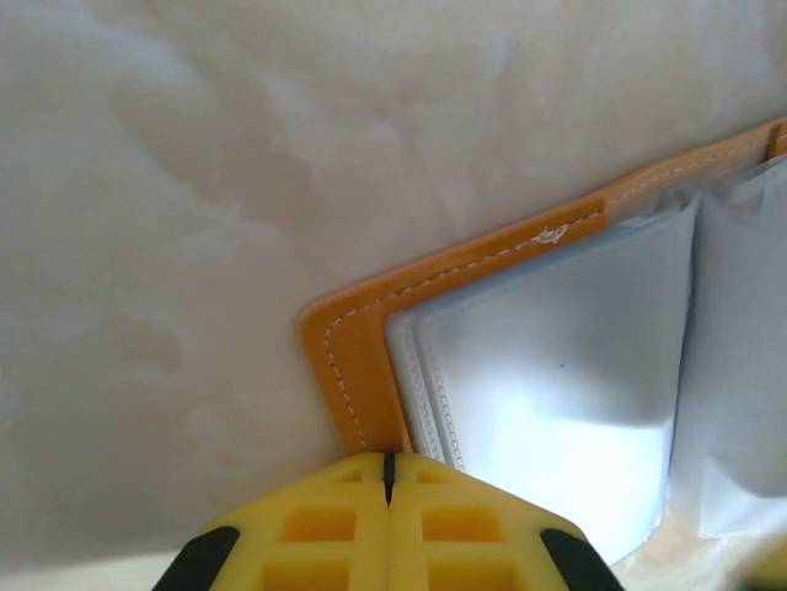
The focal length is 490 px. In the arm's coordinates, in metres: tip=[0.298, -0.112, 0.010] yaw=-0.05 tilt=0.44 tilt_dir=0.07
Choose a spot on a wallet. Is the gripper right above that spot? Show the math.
Wallet: pixel (534, 356)
Where the gripper would land: (383, 466)
Offset right in the image ≈ 0.028 m
Offset up in the image ≈ 0.022 m
Image right, in the arm's axes = (cos(yaw), sin(yaw)) = (cos(-0.05), sin(-0.05)) = (0.999, -0.050)
Image up, in the arm's axes = (-sin(yaw), cos(yaw)) = (0.050, 0.999)
Move = offset right × image right + offset up × image up = 0.028 × (0.999, -0.050) + 0.022 × (0.050, 0.999) = (0.029, 0.021) m
New position = tip + move = (0.298, -0.112) + (0.029, 0.021) = (0.327, -0.091) m
Length of the move = √(0.029² + 0.021²) = 0.036 m
Lined up (within 0.02 m)? 0.036 ≥ 0.02, so no
